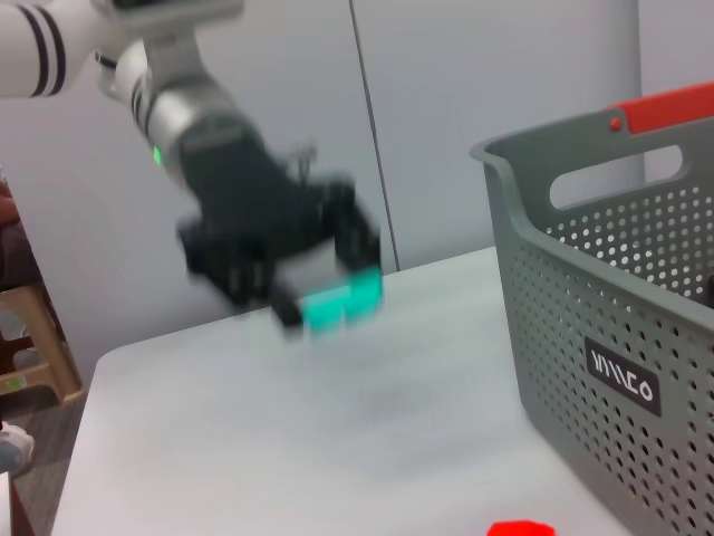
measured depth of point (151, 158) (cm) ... 72.3
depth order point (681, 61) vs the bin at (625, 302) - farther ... point (681, 61)
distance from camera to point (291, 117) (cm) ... 73.4
